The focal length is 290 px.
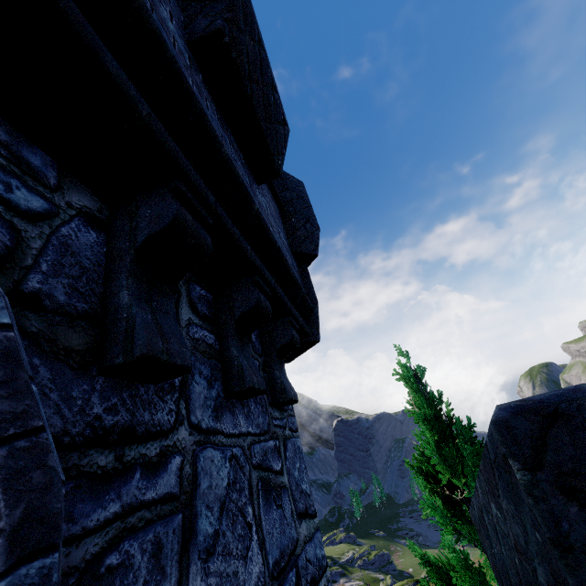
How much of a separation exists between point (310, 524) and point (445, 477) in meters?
4.65

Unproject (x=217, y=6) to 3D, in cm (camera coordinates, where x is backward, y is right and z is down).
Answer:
(-208, -54, -203)

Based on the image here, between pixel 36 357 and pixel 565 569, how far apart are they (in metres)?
1.60

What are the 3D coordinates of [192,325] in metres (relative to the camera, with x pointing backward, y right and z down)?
(-1.84, -0.63, 0.20)

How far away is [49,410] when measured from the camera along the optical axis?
2.85 ft

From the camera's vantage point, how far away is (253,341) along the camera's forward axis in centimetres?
288

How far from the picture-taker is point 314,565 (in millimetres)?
2533

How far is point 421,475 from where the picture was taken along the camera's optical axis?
6668 millimetres

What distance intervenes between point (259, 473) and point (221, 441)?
0.57 m

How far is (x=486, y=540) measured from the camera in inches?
60.7

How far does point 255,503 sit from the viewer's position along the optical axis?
188cm

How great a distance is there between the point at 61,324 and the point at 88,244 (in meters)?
0.39

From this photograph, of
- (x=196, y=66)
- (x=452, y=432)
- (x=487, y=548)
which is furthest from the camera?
(x=452, y=432)

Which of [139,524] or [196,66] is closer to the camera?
[139,524]

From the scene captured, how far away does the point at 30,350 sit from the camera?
87 cm

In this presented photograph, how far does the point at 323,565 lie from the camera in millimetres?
2762

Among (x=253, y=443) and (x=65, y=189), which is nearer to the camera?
(x=65, y=189)

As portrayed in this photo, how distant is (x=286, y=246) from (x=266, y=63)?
194 cm

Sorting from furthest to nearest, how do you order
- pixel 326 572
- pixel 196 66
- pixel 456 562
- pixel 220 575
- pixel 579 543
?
pixel 456 562 > pixel 326 572 > pixel 196 66 > pixel 220 575 > pixel 579 543

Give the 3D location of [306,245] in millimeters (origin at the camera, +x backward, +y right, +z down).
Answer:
(-4613, 209, -742)

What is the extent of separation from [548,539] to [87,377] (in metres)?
1.50

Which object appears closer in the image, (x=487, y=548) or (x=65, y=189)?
(x=65, y=189)

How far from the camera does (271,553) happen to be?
1873 millimetres
